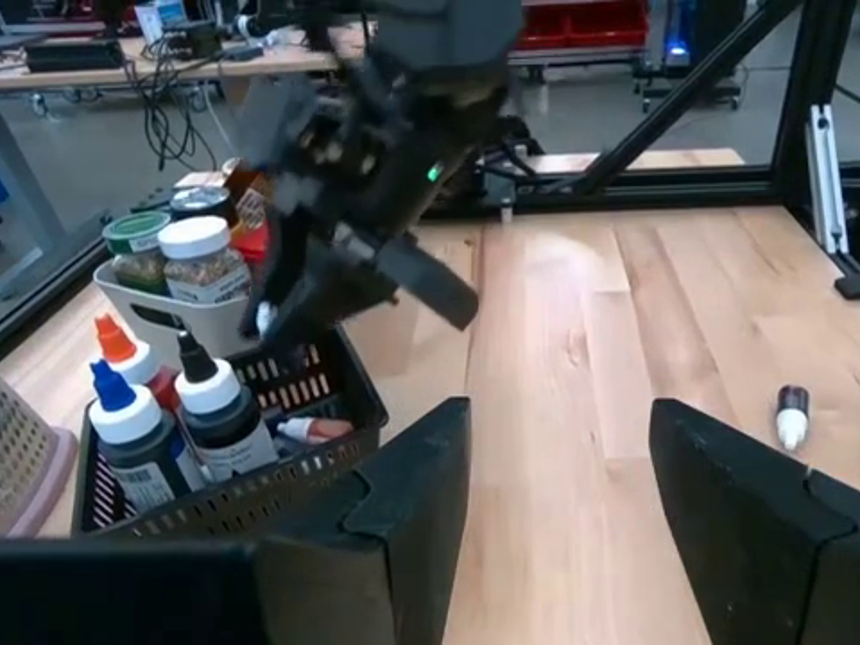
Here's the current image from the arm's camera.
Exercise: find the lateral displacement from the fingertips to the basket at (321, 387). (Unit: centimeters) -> Left: 14.4 cm
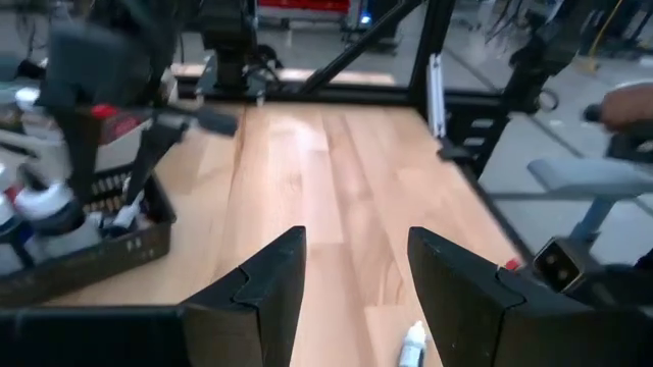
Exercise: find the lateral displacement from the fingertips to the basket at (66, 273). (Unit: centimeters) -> Left: 22.5 cm
